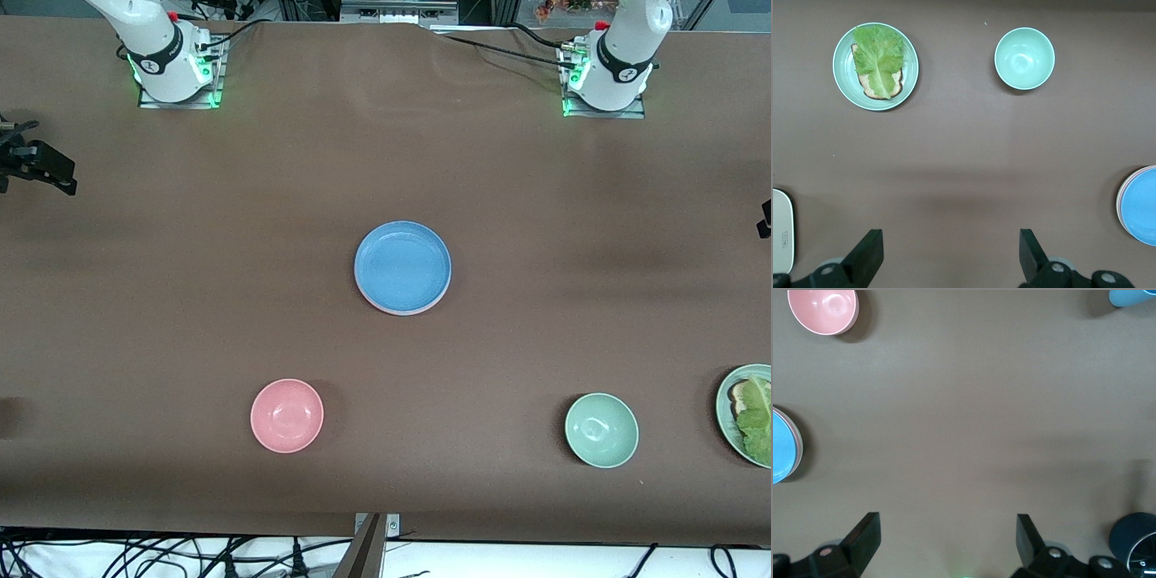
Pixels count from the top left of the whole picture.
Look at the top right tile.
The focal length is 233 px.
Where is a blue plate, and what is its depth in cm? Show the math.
Pixel: (1141, 204)
Endpoints: (1135, 171), (1135, 238)
Size in pixels = 238 − 171 = 67 px
Real size ≈ 16.8 cm
Depth = focal length × real size / size in pixels = 233 × 16.8 / 67 = 58.4 cm
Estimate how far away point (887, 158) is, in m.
0.58
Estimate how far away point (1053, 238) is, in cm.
60.7
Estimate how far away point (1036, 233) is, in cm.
60.5
